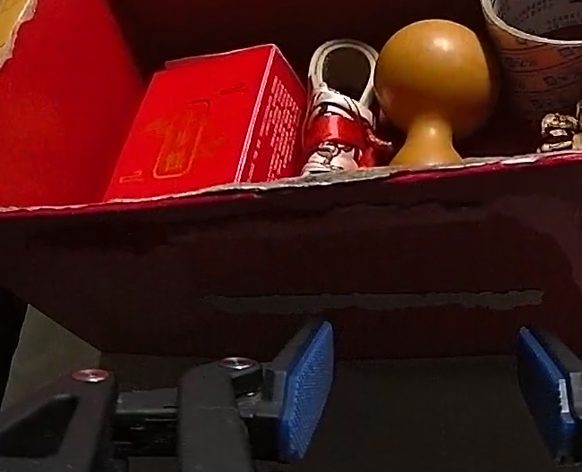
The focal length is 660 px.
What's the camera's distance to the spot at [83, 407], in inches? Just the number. 3.4
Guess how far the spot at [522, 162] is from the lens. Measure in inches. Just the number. 5.7
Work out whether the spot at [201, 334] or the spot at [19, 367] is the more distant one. spot at [19, 367]
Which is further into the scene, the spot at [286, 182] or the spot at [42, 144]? spot at [42, 144]
